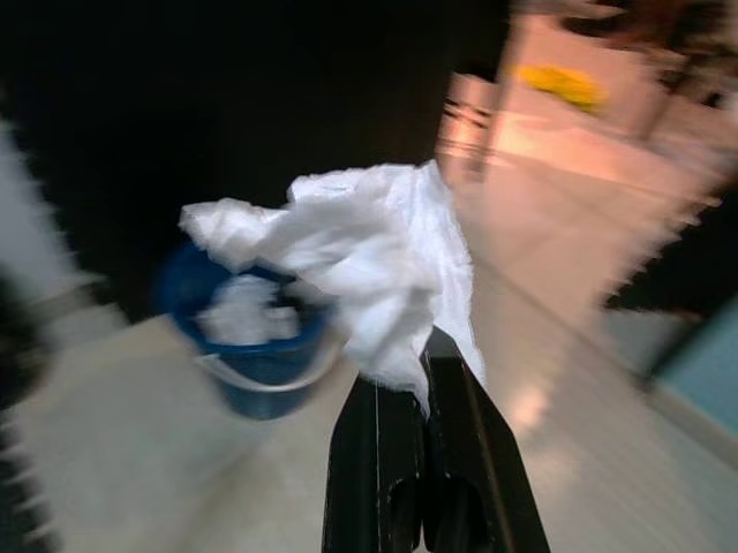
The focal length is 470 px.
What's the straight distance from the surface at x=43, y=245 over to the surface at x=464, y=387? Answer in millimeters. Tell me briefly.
1020 mm or so.
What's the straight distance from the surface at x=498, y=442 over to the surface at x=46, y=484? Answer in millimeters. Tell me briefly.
978 mm or so.
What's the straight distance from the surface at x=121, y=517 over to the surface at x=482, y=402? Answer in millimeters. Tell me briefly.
914 mm or so.
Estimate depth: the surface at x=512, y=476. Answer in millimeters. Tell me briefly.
66 mm from the camera.
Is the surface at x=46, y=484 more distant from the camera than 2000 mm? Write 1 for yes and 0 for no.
0
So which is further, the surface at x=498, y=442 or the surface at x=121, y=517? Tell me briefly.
Farther: the surface at x=121, y=517
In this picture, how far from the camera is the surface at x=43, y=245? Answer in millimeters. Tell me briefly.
About 875 mm.
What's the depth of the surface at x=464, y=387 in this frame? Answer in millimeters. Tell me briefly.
Maybe 74 mm.
